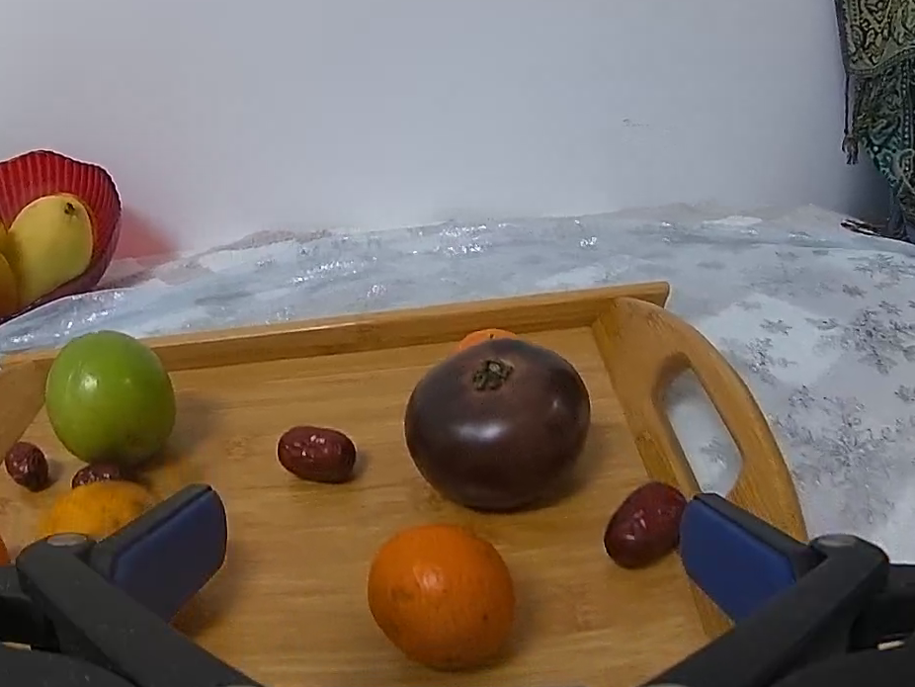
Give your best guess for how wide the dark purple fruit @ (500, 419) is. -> 6.5 cm.
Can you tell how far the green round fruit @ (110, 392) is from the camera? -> 27.8 cm.
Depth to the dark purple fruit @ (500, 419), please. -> 24.4 cm.
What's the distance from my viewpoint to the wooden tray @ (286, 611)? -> 22.4 cm.
